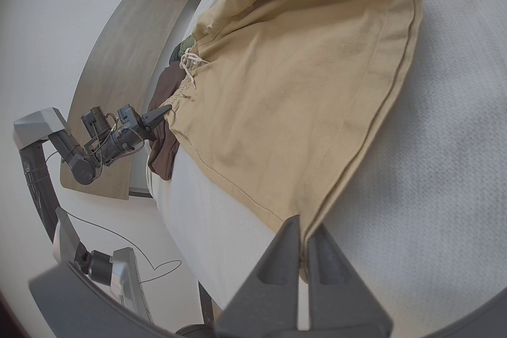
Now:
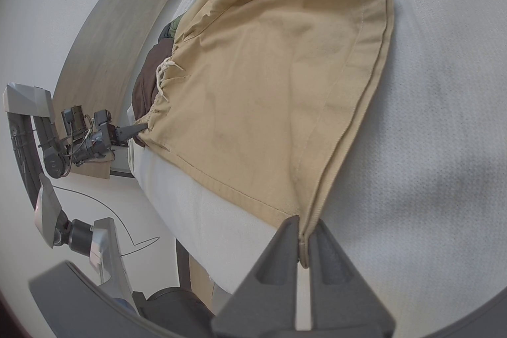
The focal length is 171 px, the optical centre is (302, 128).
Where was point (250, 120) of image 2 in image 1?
[276, 200]
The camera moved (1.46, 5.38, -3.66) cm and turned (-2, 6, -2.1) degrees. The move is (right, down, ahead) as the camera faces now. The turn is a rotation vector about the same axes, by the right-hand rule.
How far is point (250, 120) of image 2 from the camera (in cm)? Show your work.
Same point in image 1: (276, 200)
Lens distortion: small
Corrected for the turn = (276, 200) rotated by (2, -6, 2.1) degrees = (255, 193)
Disparity in y = 193 − 120 = 73 px
Pixels from centre = 193 − 128 = 65 px
Depth = (focal length × move down − pixels from centre × move ahead) / disparity = (171 × 5.38 − 65 × (-3.66)) / 73 = (919.98 − (-237.9)) / 73 = 1157.88 / 73 = 15.9 cm
